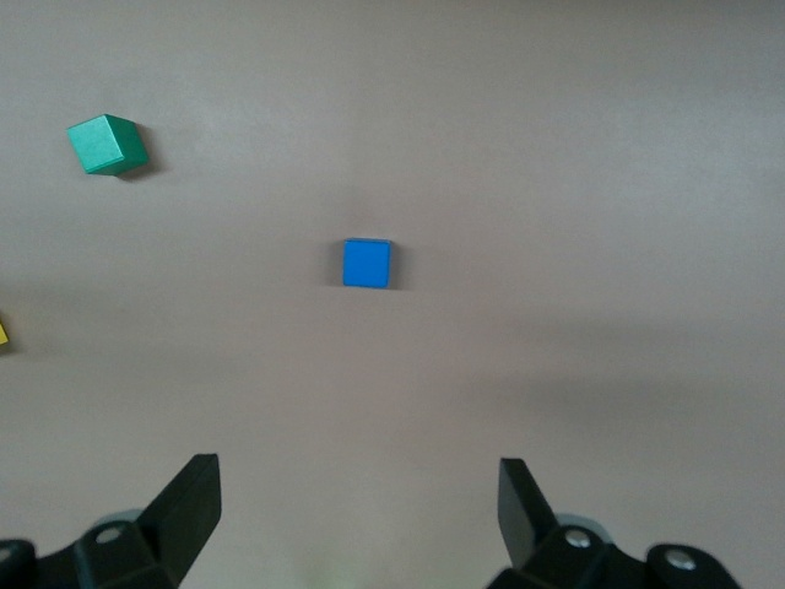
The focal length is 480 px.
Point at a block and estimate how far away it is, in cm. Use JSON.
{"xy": [107, 144], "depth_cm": 49.7}
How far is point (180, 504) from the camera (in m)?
0.121
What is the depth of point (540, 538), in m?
0.113
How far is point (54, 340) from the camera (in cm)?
60.0
